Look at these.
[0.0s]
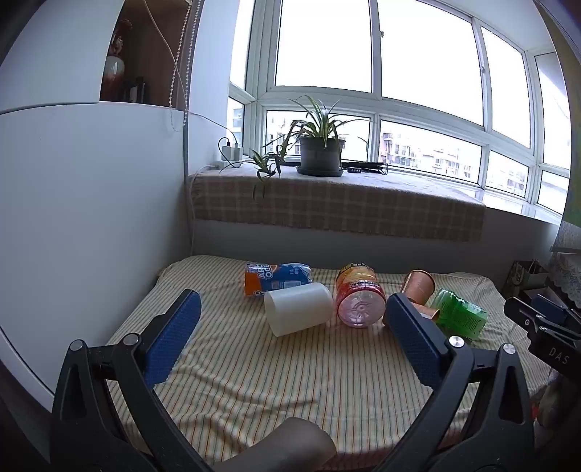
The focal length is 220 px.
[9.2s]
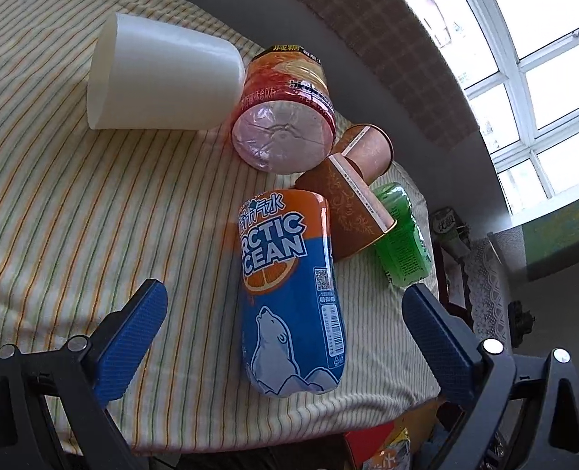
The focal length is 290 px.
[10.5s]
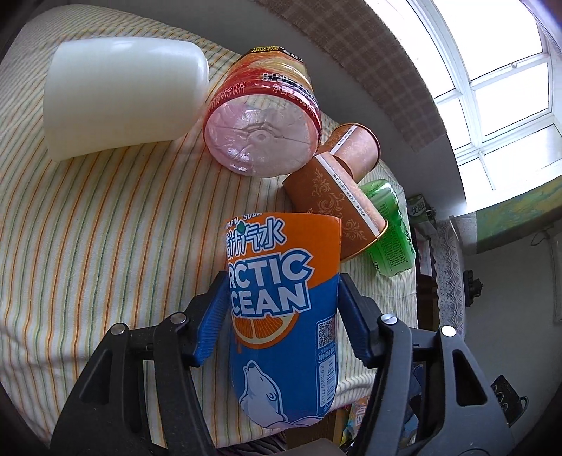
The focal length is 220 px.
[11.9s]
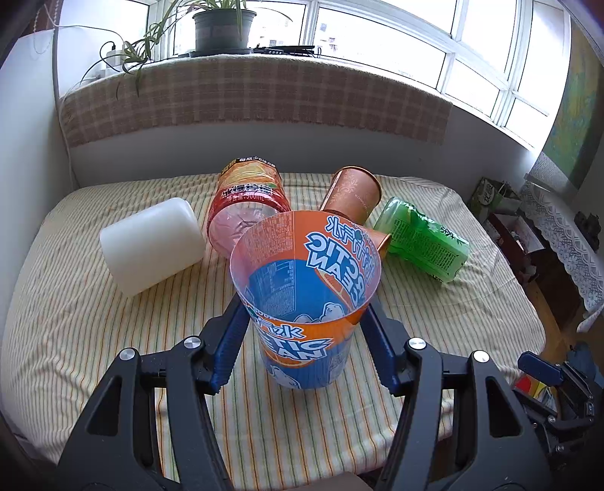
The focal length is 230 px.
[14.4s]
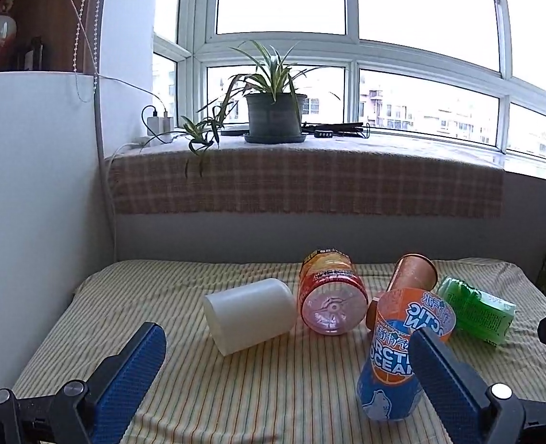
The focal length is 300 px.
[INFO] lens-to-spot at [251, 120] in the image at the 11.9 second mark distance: 0.404 meters
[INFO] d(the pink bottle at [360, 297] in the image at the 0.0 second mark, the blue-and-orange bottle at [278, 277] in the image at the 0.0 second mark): 0.151 meters
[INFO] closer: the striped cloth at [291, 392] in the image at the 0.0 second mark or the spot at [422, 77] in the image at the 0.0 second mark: the striped cloth at [291, 392] in the image at the 0.0 second mark
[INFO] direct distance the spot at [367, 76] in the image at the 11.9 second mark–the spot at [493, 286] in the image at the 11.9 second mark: 0.446 meters
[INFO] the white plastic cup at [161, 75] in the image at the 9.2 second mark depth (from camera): 0.130 meters
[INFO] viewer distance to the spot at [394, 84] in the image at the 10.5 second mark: 0.341 meters
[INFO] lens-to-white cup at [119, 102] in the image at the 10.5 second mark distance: 0.072 meters
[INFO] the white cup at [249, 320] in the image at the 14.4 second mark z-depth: 0.311 meters
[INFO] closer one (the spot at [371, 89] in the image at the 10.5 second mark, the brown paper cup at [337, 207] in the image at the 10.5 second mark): the brown paper cup at [337, 207] in the image at the 10.5 second mark
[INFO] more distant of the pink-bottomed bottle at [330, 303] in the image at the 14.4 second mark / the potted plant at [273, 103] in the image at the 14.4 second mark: the potted plant
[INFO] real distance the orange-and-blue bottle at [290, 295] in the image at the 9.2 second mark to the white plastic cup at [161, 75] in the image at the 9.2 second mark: 0.143 meters
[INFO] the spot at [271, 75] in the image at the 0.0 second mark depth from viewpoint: 1.102 meters
